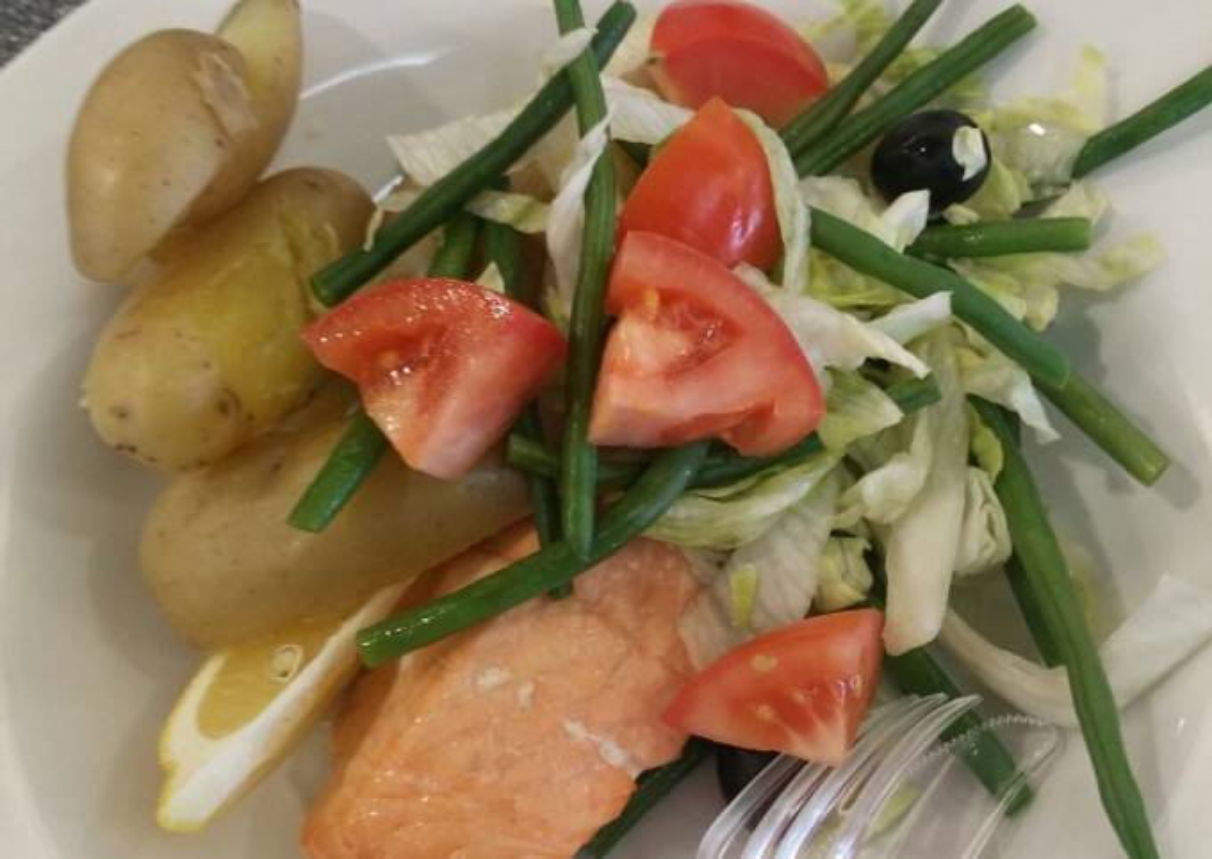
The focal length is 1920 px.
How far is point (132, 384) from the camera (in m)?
0.349
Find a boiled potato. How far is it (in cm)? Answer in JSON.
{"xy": [294, 569], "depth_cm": 35.6}
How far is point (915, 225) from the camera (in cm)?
37.6
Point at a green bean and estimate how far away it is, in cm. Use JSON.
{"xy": [713, 462], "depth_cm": 35.3}
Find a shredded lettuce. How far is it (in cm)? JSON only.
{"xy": [931, 517], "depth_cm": 37.3}
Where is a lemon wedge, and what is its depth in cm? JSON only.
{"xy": [253, 711], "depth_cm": 36.1}
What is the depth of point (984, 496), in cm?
37.2
